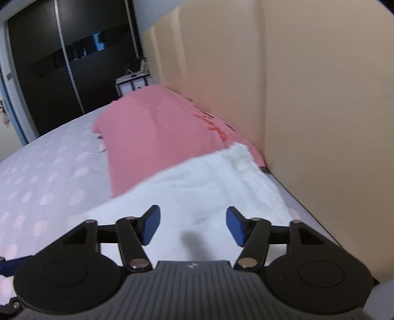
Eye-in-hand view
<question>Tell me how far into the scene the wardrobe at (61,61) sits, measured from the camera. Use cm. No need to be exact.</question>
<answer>The wardrobe at (61,61) sits about 155 cm away.</answer>
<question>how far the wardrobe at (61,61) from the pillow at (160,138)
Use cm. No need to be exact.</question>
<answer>My estimate is 229 cm.</answer>
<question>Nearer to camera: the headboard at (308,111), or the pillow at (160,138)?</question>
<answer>Looks like the headboard.</answer>
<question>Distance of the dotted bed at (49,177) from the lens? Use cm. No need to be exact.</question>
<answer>Its depth is about 59 cm.</answer>
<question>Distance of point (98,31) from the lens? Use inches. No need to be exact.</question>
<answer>Estimated at 61 in.</answer>
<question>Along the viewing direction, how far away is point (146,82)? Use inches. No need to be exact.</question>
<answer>The camera is 59 in from point (146,82).</answer>
